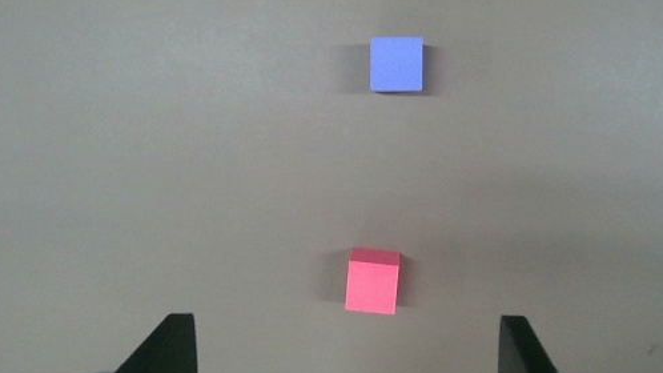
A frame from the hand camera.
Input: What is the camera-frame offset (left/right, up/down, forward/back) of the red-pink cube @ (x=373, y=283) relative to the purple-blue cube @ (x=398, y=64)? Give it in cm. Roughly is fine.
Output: 3 to the left, then 26 down, then 3 forward
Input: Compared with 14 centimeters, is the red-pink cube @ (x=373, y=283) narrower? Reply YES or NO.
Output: YES
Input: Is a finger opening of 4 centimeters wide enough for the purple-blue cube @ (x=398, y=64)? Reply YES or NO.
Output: NO
